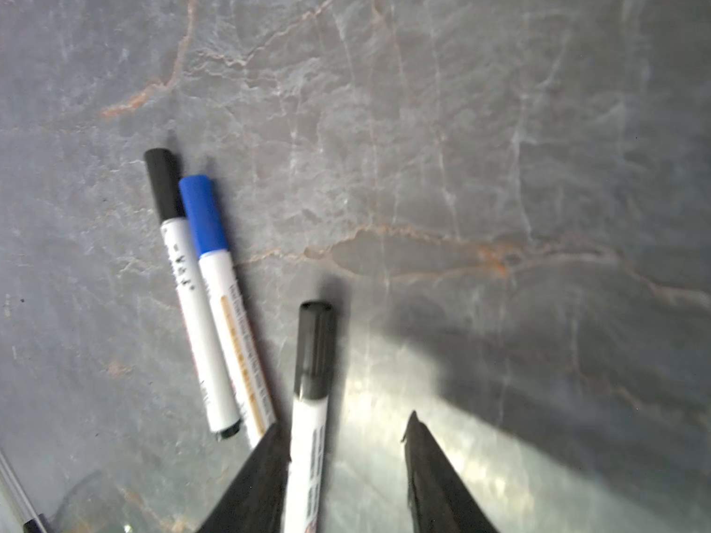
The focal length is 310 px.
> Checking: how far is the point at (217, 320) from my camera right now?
13.8 centimeters.
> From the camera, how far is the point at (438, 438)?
11.0 centimeters.
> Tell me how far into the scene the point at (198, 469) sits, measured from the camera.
19.1 centimeters.
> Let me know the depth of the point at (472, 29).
8.7 centimeters.
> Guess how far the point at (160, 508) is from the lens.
22.6 centimeters.
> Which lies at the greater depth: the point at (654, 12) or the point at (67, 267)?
The point at (67, 267).
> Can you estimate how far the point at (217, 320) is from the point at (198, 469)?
11.3 centimeters.
